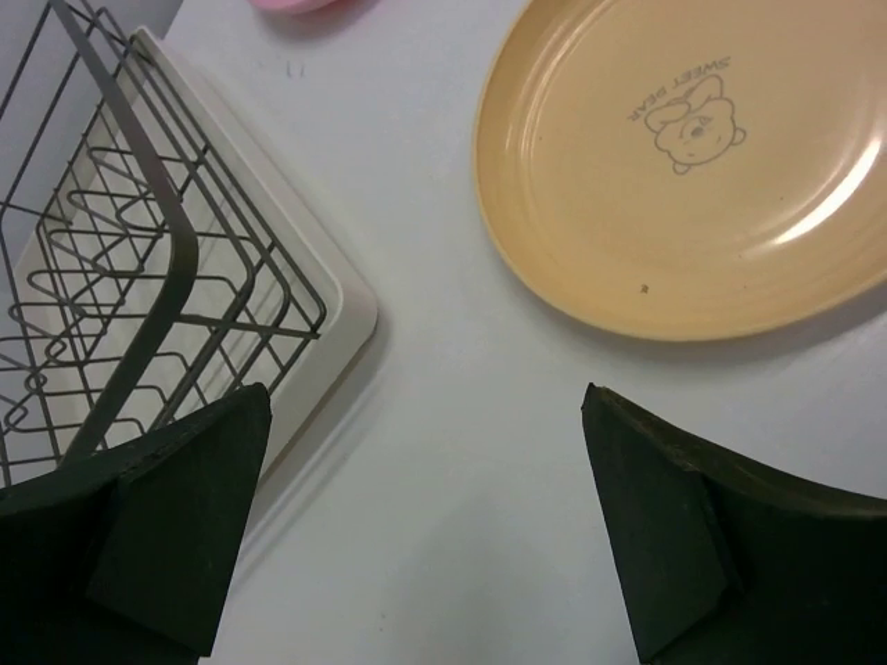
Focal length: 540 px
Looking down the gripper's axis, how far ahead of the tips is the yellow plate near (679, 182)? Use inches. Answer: 4.3
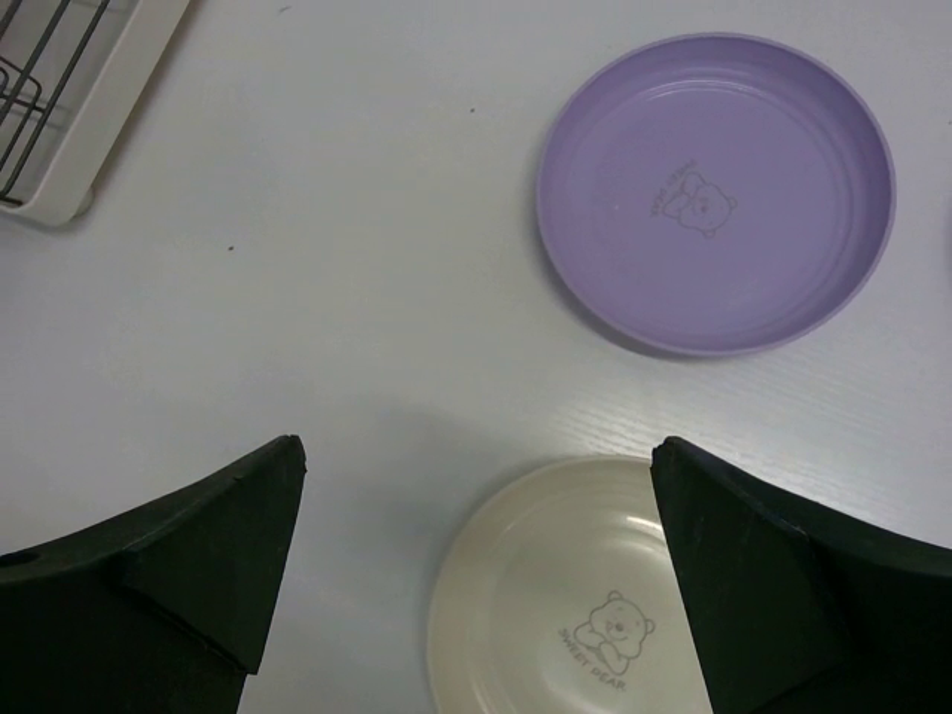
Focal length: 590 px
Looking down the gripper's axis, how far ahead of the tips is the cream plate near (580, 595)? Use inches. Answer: 1.4
